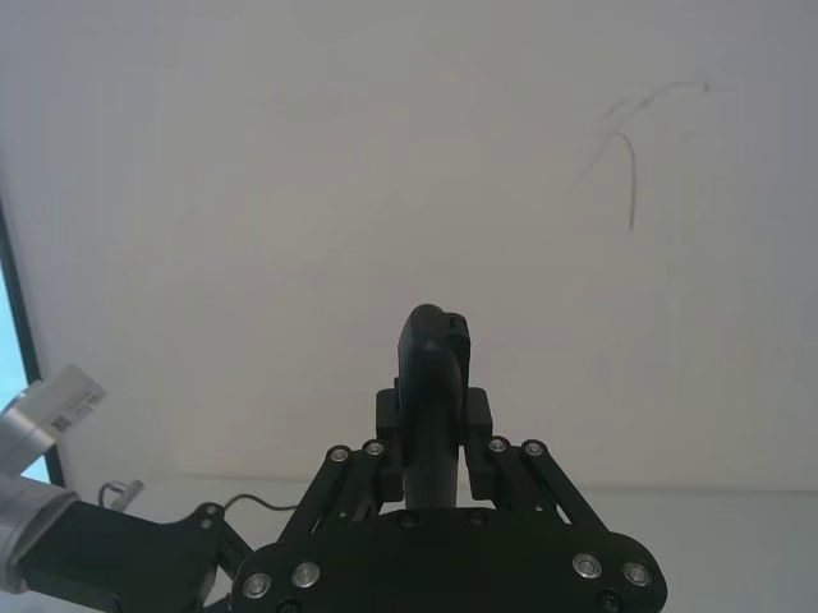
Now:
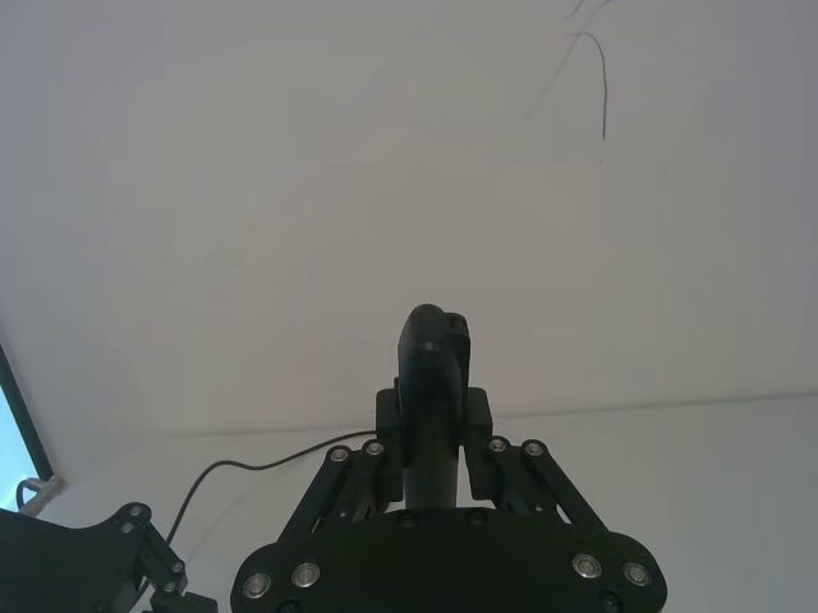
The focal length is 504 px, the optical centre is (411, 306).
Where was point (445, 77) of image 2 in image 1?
[487, 161]
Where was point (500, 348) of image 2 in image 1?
[520, 413]
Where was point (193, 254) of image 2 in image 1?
[239, 300]
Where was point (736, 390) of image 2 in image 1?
[752, 477]
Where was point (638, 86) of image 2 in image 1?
[665, 183]
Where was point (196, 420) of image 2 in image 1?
[220, 456]
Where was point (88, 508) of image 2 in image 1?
hidden
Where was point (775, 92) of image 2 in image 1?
[794, 198]
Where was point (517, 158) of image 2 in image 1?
[548, 239]
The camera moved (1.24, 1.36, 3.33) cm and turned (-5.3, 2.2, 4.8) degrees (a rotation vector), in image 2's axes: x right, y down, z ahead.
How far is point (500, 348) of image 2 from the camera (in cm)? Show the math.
Same point in image 1: (520, 413)
Lens distortion: small
Corrected for the turn = (520, 413) rotated by (5.3, -2.2, -4.8) degrees = (505, 356)
Disparity in y = 356 - 348 = 8 px, too small to triangulate
Estimated depth ~ 57.3 cm
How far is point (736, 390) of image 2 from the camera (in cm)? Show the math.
Same point in image 1: (752, 477)
Lens distortion: small
Corrected for the turn = (752, 477) rotated by (5.3, -2.2, -4.8) degrees = (727, 396)
Disparity in x = 727 - 736 = -9 px, too small to triangulate
Estimated depth ~ 56.1 cm
